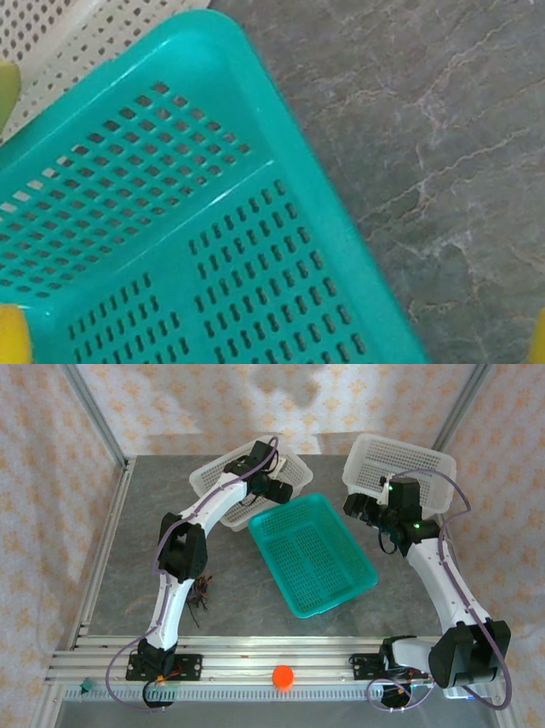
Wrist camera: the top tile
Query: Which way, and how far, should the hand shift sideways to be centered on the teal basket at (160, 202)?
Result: 6.6cm to the left
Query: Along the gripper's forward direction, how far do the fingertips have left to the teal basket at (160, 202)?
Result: approx. 22.1cm
